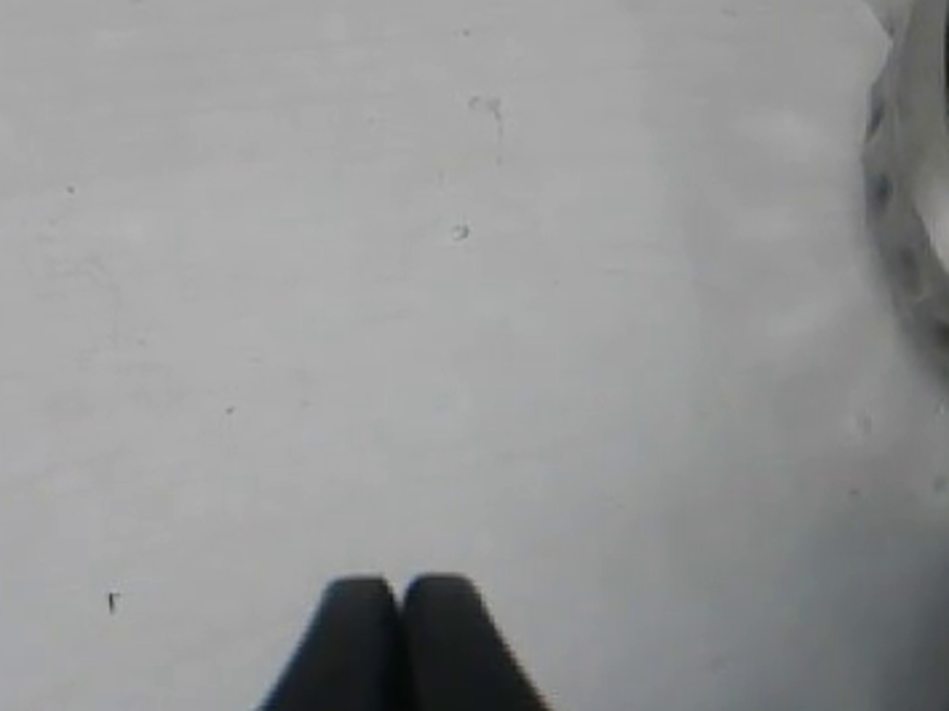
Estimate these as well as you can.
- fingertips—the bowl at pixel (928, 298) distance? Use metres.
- 0.204 m
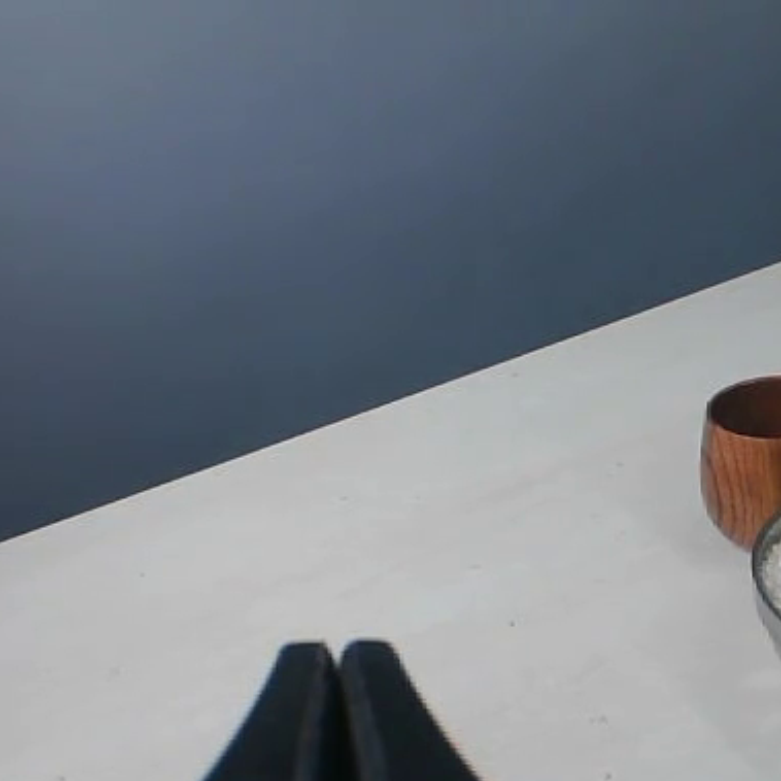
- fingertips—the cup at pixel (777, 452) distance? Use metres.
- 0.449 m
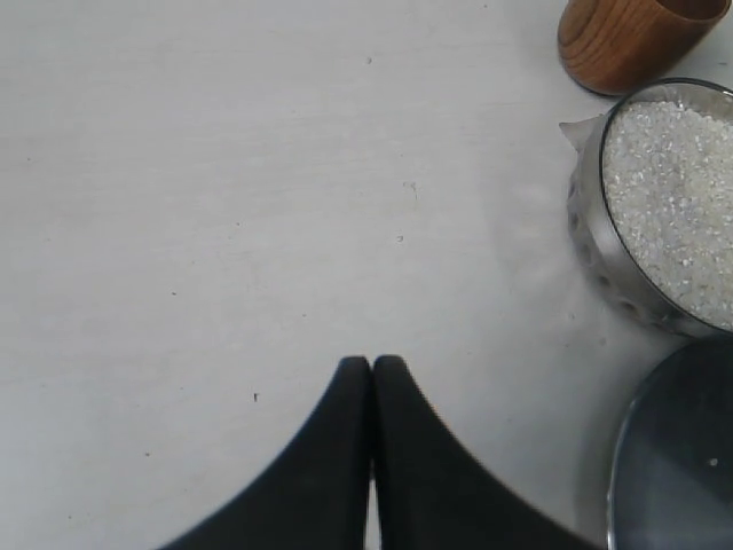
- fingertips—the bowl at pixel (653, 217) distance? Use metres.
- 0.225 m
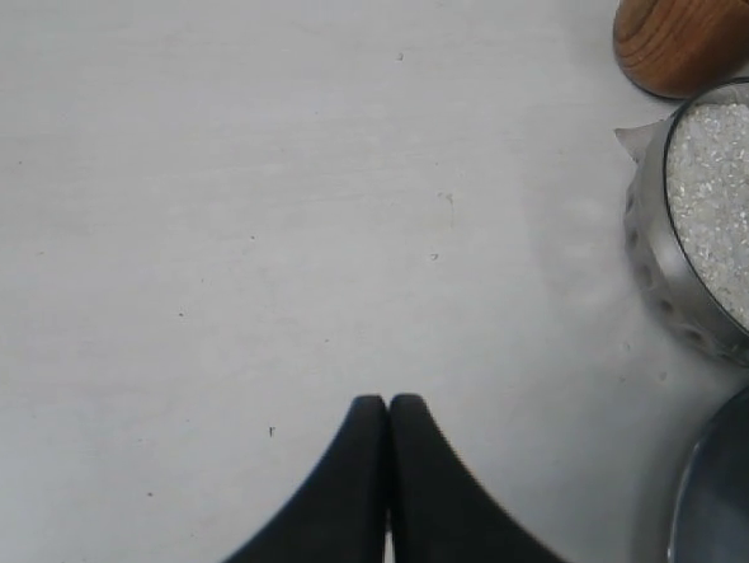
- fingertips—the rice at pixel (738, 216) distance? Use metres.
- 0.241 m
